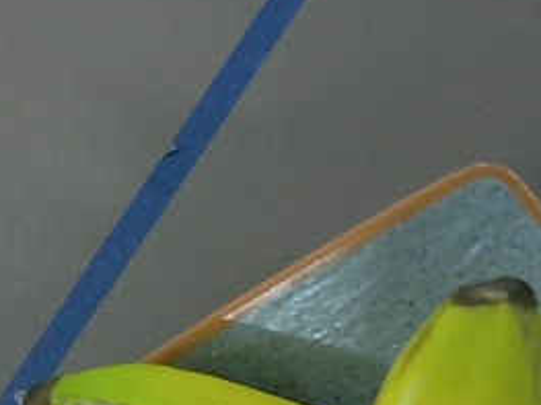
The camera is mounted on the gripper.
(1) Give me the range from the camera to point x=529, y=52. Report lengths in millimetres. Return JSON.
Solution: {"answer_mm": 295}
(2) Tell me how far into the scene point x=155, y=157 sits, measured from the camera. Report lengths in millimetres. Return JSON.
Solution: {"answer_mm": 311}
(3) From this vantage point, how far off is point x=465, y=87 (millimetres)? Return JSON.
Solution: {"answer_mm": 297}
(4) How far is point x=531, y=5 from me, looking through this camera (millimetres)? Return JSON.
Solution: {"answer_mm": 296}
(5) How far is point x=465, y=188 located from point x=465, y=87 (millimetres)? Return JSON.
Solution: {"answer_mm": 72}
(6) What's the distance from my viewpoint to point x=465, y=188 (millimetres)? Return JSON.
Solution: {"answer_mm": 233}
